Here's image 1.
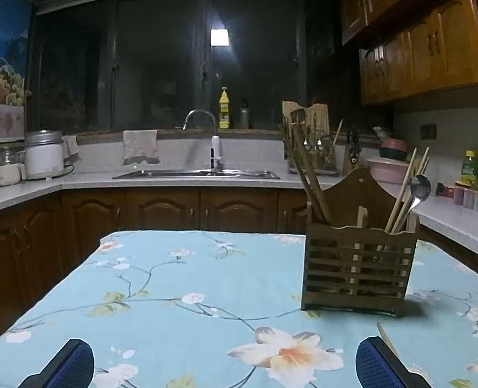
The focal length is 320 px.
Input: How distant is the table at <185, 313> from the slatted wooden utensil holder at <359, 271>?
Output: About 0.226 meters.
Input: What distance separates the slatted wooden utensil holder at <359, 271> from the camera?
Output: About 0.378 meters.
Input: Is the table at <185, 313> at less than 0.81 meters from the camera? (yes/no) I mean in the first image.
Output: Yes.
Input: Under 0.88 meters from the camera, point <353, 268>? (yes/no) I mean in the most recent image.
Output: Yes.
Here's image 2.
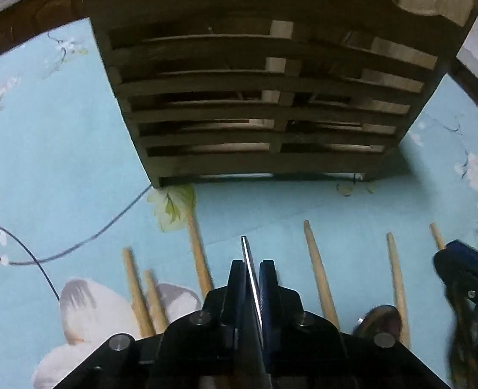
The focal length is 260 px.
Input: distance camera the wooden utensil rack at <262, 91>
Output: About 0.100 meters.
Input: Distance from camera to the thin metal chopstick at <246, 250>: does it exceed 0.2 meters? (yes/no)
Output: No.
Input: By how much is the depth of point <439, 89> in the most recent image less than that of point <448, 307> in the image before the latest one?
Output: 0.137 meters.
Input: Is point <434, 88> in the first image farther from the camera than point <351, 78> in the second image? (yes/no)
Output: Yes.
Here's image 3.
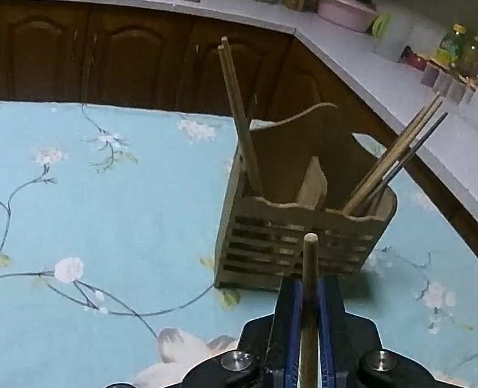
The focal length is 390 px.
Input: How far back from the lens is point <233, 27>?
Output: About 1.247 meters.
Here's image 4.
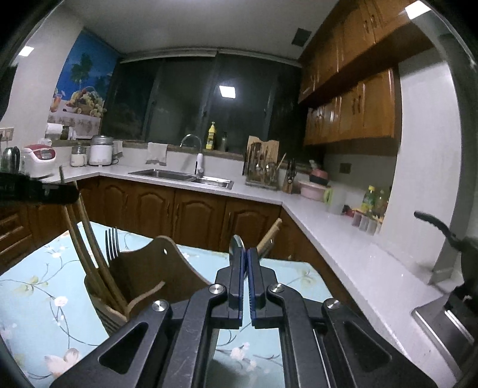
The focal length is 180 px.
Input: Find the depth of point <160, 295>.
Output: About 0.164 meters.
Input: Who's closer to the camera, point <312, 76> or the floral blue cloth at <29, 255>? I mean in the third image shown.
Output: The floral blue cloth at <29, 255>.
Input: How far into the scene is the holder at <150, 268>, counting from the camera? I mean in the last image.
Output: About 0.180 meters.
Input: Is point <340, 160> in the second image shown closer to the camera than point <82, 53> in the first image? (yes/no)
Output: Yes.
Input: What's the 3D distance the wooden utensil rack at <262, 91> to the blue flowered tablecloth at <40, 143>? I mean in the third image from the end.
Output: About 0.180 meters.
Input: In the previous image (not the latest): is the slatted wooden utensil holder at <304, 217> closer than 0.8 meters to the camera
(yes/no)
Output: Yes.
